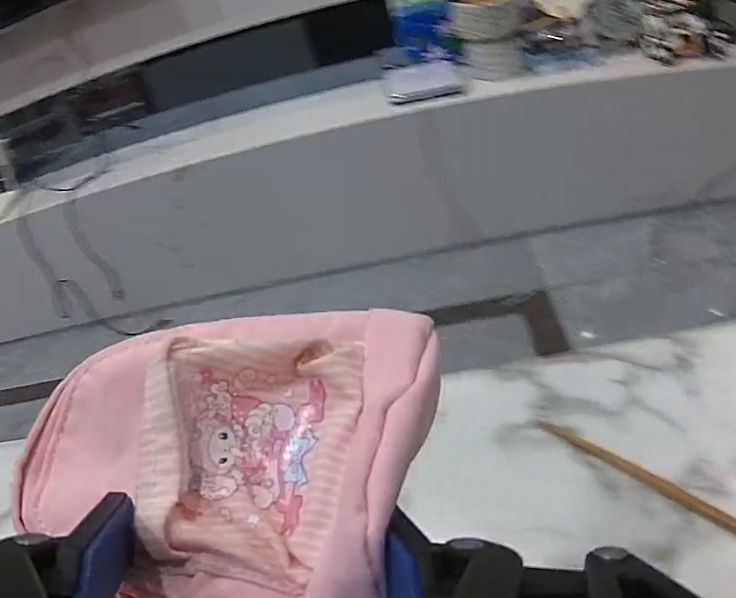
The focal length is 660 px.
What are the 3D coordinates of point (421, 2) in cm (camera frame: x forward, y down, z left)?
(128.7, -61.8, -13.0)

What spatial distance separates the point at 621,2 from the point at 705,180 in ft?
1.336

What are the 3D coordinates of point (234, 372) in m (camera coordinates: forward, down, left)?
(0.150, 0.017, 0.031)

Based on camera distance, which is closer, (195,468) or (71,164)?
(195,468)

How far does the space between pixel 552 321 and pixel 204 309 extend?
70.6 cm

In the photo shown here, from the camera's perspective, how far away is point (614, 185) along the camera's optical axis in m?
1.272

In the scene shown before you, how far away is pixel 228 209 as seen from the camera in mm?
1284

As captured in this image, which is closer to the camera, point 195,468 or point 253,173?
point 195,468

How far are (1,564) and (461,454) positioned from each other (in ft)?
1.053

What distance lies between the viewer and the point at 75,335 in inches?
55.16

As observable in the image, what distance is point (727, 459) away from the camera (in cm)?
32.8

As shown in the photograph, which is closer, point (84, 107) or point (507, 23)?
point (507, 23)

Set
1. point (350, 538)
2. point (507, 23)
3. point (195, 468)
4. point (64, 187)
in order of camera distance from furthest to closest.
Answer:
point (64, 187), point (507, 23), point (195, 468), point (350, 538)

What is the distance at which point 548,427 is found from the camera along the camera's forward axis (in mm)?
377

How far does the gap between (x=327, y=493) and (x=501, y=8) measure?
1225 millimetres

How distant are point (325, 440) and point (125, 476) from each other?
49 millimetres

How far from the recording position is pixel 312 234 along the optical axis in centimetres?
132.1

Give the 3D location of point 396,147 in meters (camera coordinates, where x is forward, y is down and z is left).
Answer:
(1.228, -0.284, -0.059)

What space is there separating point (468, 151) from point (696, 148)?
49.3cm

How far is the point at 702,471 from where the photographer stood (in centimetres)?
32.5

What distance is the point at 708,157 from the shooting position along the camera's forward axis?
1.234 meters

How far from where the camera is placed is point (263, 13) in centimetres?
131.8

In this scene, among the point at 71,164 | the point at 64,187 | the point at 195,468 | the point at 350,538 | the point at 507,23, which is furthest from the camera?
the point at 71,164
